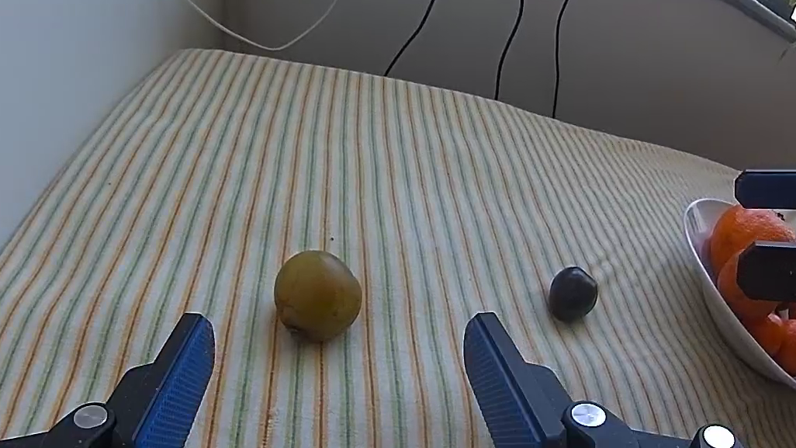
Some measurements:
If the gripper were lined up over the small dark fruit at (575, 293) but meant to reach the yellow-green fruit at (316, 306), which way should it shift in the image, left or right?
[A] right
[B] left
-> [B] left
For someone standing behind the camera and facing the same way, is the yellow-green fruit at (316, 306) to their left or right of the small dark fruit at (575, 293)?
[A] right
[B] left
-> [B] left
